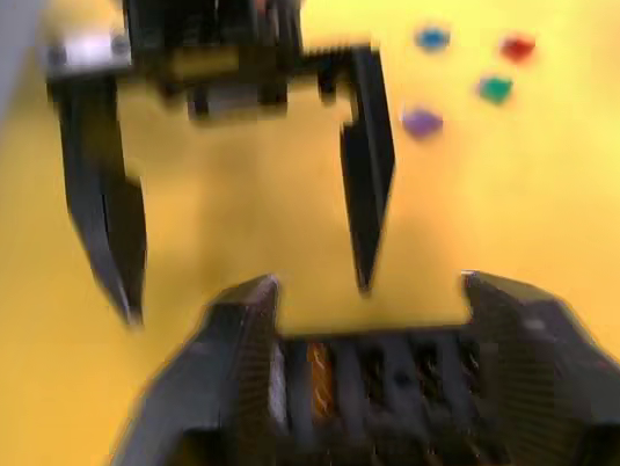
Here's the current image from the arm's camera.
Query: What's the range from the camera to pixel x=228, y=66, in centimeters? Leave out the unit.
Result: 14.8
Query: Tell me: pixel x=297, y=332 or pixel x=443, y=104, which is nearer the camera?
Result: pixel x=297, y=332
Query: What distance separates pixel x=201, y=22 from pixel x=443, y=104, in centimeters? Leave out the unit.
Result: 15.5
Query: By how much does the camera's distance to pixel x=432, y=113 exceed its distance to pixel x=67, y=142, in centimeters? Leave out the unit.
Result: 10.4
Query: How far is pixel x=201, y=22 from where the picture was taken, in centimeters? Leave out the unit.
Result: 13.7
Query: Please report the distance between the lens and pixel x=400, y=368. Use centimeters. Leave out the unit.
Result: 14.6
